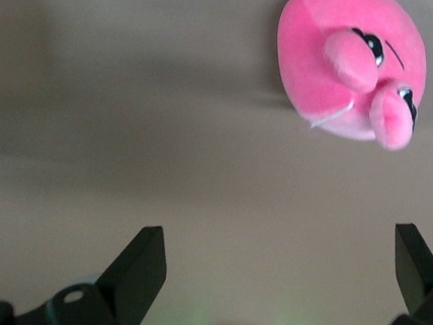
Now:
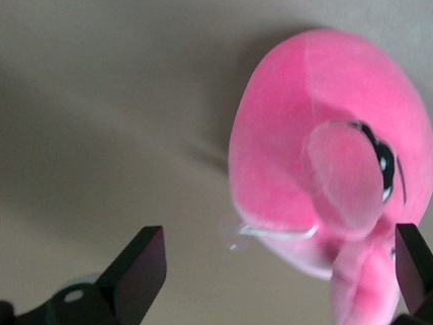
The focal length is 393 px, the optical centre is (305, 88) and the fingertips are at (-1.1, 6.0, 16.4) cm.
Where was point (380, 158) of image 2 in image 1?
[367, 41]
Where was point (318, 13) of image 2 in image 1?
out of view
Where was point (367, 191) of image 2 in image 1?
[365, 60]
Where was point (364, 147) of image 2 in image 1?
[355, 38]
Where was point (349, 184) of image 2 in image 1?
[353, 59]
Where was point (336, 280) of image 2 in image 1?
[373, 121]
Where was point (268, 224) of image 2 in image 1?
[325, 113]
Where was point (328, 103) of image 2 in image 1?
[330, 26]
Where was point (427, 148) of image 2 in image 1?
[407, 29]
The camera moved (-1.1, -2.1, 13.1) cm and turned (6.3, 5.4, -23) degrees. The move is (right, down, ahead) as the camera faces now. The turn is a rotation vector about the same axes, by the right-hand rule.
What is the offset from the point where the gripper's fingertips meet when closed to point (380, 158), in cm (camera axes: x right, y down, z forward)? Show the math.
Match in image 1: (367, 41)
Lens distortion: small
Corrected for the turn = (367, 41) rotated by (-6.3, -5.4, 23) degrees = (335, 104)
Shift in y = 104 − 158 = -54 px
Pixels from centre = 104 − 88 = 16 px
Depth = (focal length × move down − pixels from centre × move ahead) / shift = (393 × (-2.1) − 16 × 13.1) / (-54) = (-825.3 − 209.6) / (-54) = -1034.9 / (-54) = 19.2 cm
Right of the camera = (x − centre x) × depth / focal length = (380 − 305) × 19.2 / 393 = 3.7 cm
Down from the camera = (y − centre y) × depth / focal length = (158 − 88) × 19.2 / 393 = 3.4 cm
Offset = (right, down, depth) − fingertips = (3.7, 3.4, 19.2) − (-1.1, 6.0, 16.4) = (4.8, -2.6, 2.8) cm
If I closed now, would that point be between the fingertips? no
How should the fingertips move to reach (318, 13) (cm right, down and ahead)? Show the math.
Match in image 1: out of view, so can't triangulate
Estimated depth ≈ 34.4 cm
Right of the camera = (x − centre x) × depth / focal length = (318 − 305) × 34.4 / 393 = 1.1 cm
Down from the camera = (y − centre y) × depth / focal length = (13 − 88) × 34.4 / 393 = -6.6 cm
Offset = (right, down, depth) − fingertips = (1.1, -6.6, 34.4) − (-1.1, 6.0, 16.4) = (2.2, -12.6, 18.0) cm
If I closed now, would that point be between the fingertips? no
